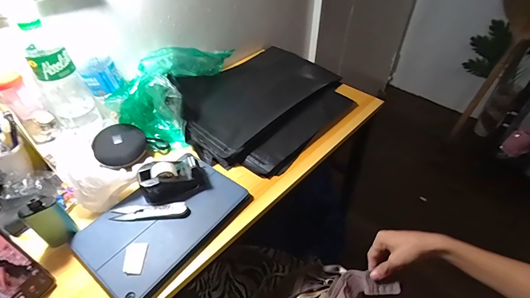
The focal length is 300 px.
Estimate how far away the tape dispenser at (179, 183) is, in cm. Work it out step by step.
Edge pixels: (140, 188), (205, 172)
Real size ≈ 11.2 cm
Size in pixels = √((205 − 140)² + (188 − 172)²) = 67 px
Depth = focal length × real size / size in pixels = 300 × 11.2 / 67 = 50.1 cm
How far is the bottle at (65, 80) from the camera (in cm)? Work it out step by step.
Edge pixels: (28, 20), (86, 130)
Real size ≈ 21.1 cm
Size in pixels = √((86 − 28)² + (130 − 20)²) = 124 px
Depth = focal length × real size / size in pixels = 300 × 21.1 / 124 = 51.0 cm
